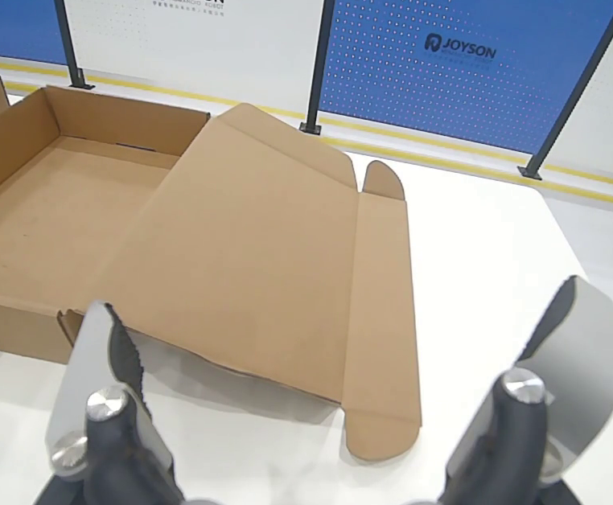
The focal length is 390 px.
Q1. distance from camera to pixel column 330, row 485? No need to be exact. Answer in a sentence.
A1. Pixel column 330, row 485 appears at a camera distance of 25 centimetres.

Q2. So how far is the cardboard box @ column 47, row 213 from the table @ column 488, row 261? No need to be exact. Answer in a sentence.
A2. The actual distance between the cardboard box @ column 47, row 213 and the table @ column 488, row 261 is close to 50 centimetres.

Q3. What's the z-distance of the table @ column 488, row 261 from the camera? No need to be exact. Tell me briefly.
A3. The depth of the table @ column 488, row 261 is 45 centimetres.

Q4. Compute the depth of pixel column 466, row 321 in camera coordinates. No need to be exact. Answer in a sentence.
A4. The distance between the lens and pixel column 466, row 321 is 38 centimetres.

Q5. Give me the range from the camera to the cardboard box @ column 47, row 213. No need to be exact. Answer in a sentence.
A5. The cardboard box @ column 47, row 213 has a depth from the camera of 41 centimetres.

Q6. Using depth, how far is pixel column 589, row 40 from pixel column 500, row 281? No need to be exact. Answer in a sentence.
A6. The distance separating pixel column 589, row 40 and pixel column 500, row 281 is roughly 237 centimetres.

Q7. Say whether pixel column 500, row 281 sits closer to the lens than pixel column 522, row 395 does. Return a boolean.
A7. False

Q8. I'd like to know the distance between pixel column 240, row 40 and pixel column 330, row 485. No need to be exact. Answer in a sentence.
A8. A string stretched from pixel column 240, row 40 to pixel column 330, row 485 would measure 247 centimetres.

